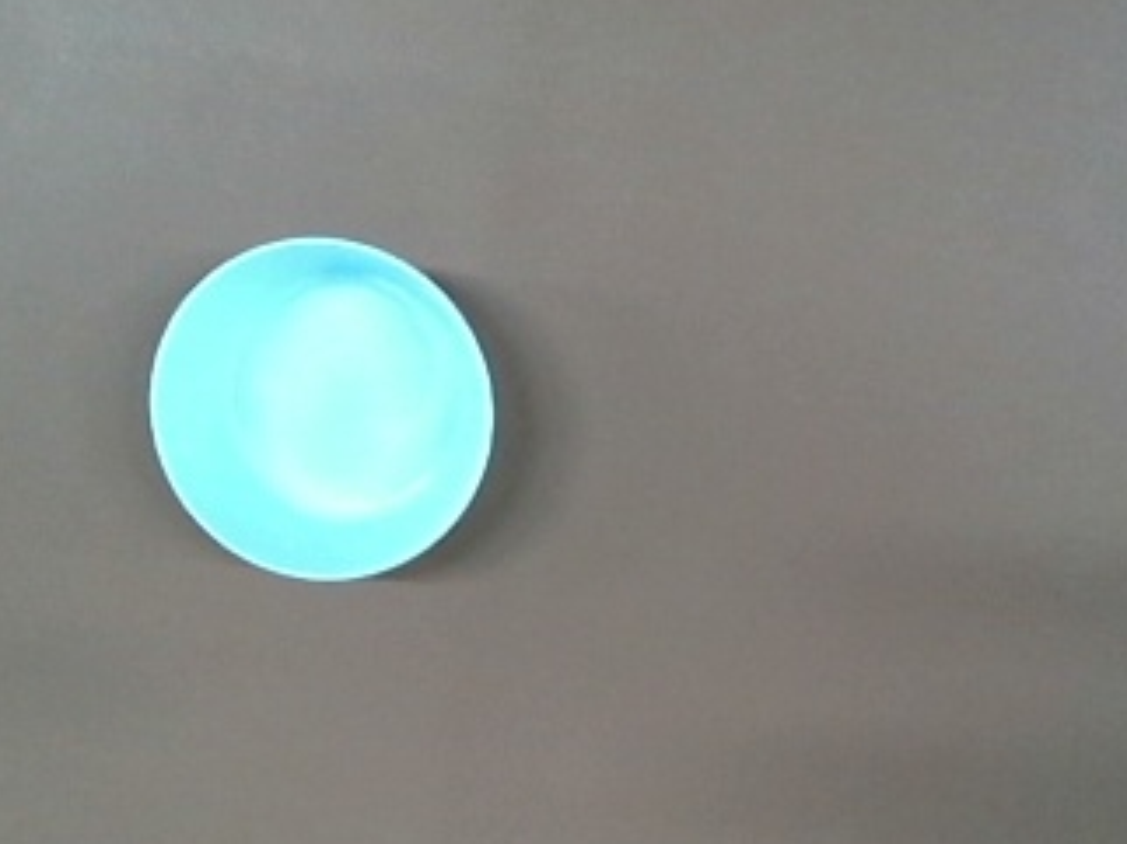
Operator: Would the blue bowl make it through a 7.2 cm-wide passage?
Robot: No.
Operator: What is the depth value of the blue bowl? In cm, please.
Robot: Maybe 50.7 cm.
